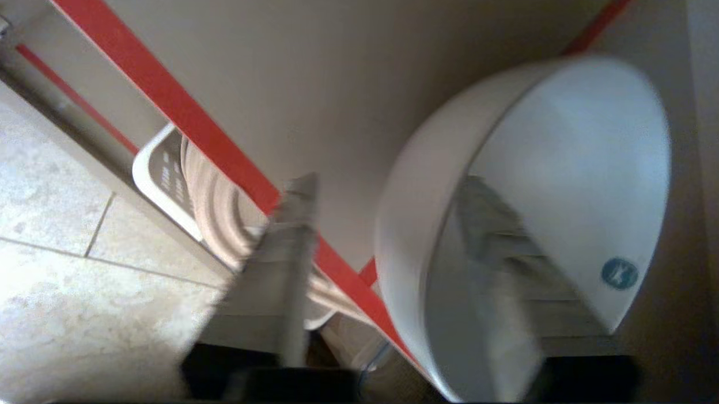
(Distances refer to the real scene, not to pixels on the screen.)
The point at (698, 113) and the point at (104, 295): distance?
0.703 meters
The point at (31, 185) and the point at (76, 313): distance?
0.192 meters
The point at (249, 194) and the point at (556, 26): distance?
0.158 meters
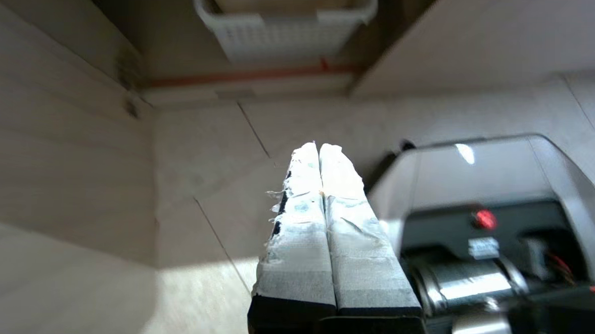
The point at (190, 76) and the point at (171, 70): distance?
0.038 meters
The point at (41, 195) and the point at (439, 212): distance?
0.491 meters
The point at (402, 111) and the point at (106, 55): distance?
0.589 meters
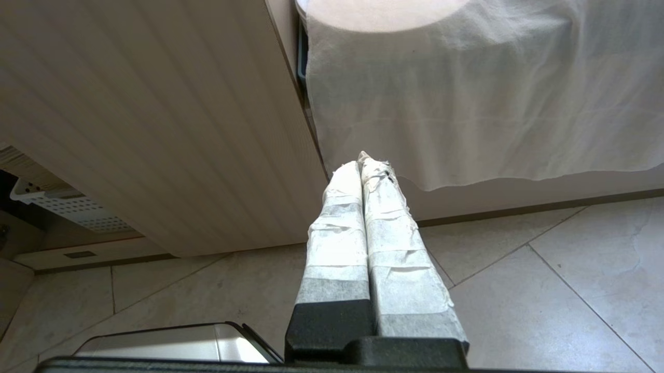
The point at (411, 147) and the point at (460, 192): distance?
0.204 meters
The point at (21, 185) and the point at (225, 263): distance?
0.446 meters
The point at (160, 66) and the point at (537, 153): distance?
0.523 meters
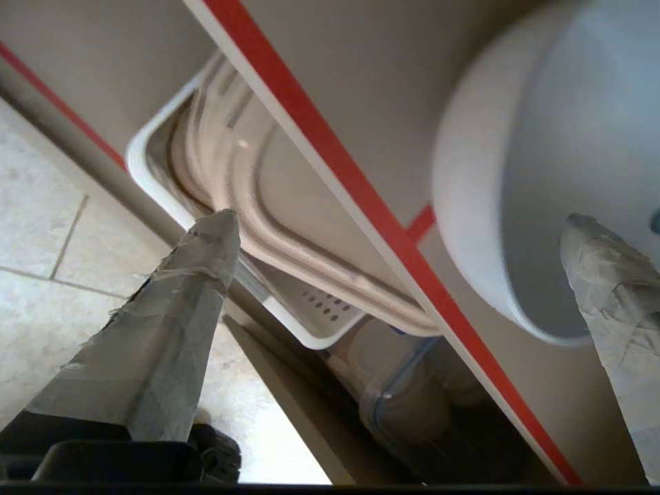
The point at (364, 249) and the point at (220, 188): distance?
0.094 meters
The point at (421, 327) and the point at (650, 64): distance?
0.217 meters
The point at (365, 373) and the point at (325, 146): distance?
0.394 meters
